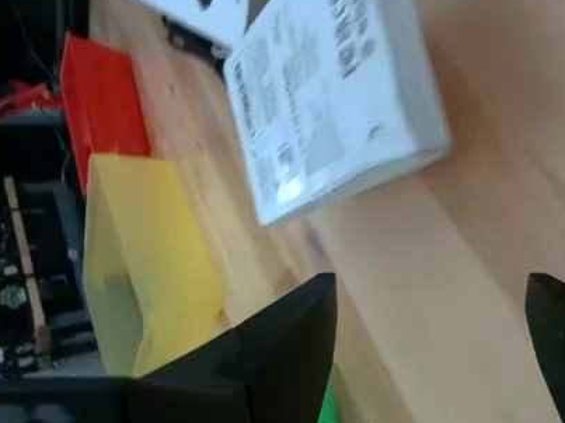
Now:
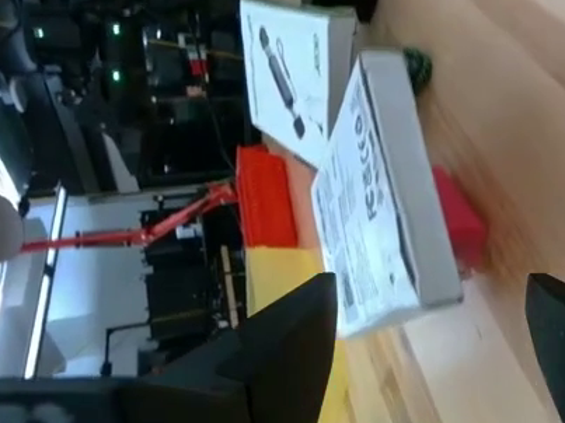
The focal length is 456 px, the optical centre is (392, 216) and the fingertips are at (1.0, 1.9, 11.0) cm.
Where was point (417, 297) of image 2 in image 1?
[413, 144]
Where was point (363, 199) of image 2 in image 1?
[335, 56]
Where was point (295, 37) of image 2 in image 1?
out of view
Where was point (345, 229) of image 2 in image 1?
[294, 97]
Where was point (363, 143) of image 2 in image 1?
out of view
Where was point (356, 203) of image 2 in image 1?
[321, 64]
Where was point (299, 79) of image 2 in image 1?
out of view
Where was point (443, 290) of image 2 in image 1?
[435, 141]
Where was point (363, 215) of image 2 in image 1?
[332, 74]
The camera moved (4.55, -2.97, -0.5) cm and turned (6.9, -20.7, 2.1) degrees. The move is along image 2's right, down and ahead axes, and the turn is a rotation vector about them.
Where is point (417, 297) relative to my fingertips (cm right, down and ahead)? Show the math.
Match in image 1: (413, 144)
Lens distortion: small
Without the rotation = (413, 144) rotated by (-6.9, 20.7, -2.1) degrees = (586, 192)
Shift in x = 586 - 417 = 169 px
Pixels from centre = 586 - 392 = 194 px
Depth = (focal length * move right - pixels from centre * move ahead) / shift = (456 * 4.55 - 194 * (-0.5)) / 169 = (2074.8 - (-97)) / 169 = 2171.8 / 169 = 12.9 cm
Right of the camera = (x - centre x) * depth / focal length = (417 - 392) * 12.9 / 456 = 0.7 cm
Down from the camera = (y - centre y) * depth / focal length = (297 - 216) * 12.9 / 456 = 2.3 cm
Offset = (right, down, depth) - fingertips = (0.7, 2.3, 12.9) - (1.0, 1.9, 11.0) = (-0.3, 0.4, 1.9) cm
Between the fingers? no
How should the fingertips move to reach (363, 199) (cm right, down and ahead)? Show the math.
Match in image 1: (335, 56)
Lens distortion: small
Without the rotation = (335, 56) rotated by (-6.9, 20.7, -2.1) degrees = (497, 113)
Shift in x = 497 - 363 = 134 px
Pixels from centre = 497 - 392 = 105 px
Depth = (focal length * move right - pixels from centre * move ahead) / shift = (456 * 4.55 - 105 * (-0.5)) / 134 = (2074.8 - (-52.5)) / 134 = 2127.3 / 134 = 15.9 cm
Right of the camera = (x - centre x) * depth / focal length = (363 - 392) * 15.9 / 456 = -1.0 cm
Down from the camera = (y - centre y) * depth / focal length = (199 - 216) * 15.9 / 456 = -0.6 cm
Offset = (right, down, depth) - fingertips = (-1.0, -0.6, 15.9) - (1.0, 1.9, 11.0) = (-2.0, -2.5, 4.9) cm
Between the fingers? no
